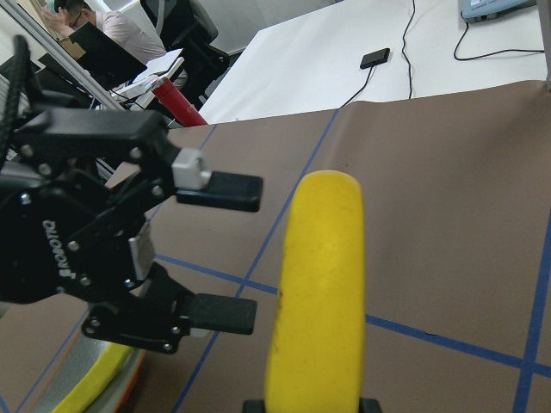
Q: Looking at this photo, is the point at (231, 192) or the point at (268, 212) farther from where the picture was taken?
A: the point at (268, 212)
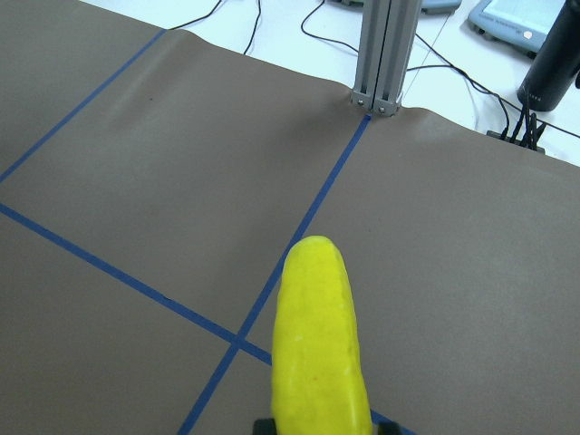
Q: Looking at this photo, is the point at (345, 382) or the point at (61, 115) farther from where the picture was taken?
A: the point at (61, 115)
